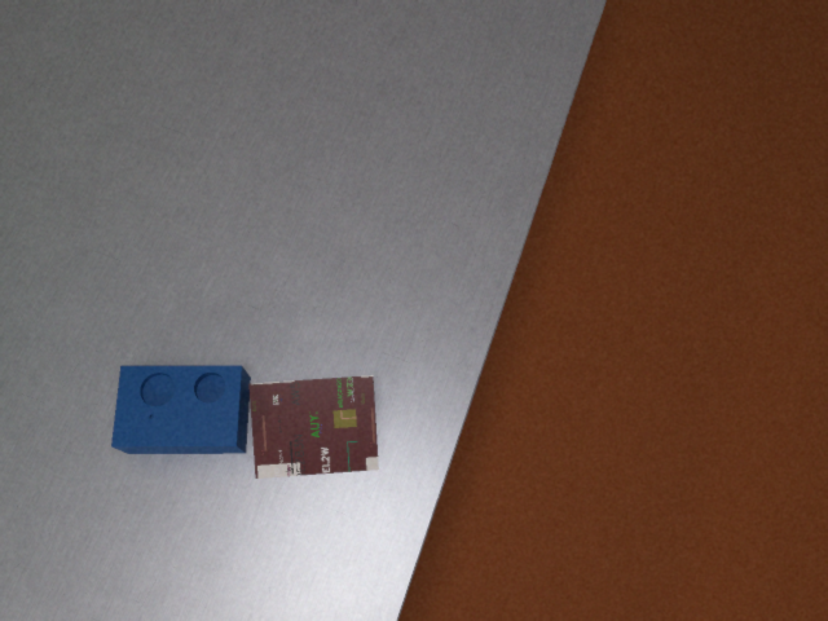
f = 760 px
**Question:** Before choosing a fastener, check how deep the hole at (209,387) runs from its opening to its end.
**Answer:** Approximately 0.014 m.

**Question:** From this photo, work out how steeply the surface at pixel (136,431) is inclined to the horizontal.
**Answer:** Approximately 0 degrees.

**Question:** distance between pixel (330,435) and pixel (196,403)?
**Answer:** Approximately 0.159 m.

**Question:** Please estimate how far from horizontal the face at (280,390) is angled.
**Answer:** Approximately 20 degrees.

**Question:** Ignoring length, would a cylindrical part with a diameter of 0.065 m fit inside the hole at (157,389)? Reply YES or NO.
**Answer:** NO.

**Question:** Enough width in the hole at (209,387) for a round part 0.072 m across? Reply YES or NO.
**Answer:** NO.

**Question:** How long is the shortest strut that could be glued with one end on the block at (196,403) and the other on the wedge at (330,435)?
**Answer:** Approximately 0.006 m.

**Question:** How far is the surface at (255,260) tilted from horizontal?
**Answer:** Approximately 0 degrees.

